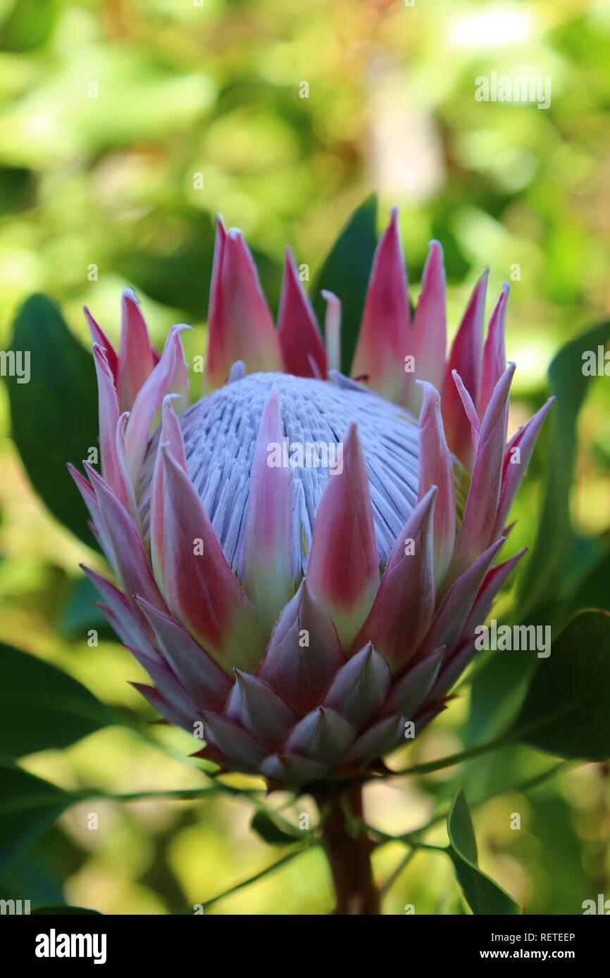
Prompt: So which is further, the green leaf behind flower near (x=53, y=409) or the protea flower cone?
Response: green leaf behind flower

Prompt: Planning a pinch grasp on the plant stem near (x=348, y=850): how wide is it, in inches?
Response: 0.6

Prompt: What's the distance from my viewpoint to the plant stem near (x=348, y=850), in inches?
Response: 15.8

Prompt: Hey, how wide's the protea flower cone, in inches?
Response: 6.1

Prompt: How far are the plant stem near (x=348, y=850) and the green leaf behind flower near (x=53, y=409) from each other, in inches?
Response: 7.0

